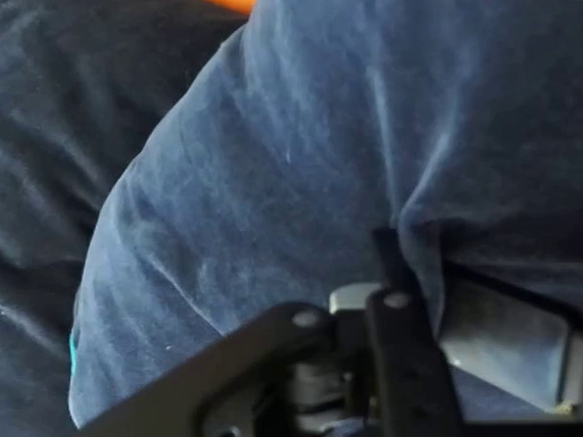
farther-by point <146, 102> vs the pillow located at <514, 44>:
9.1 inches.
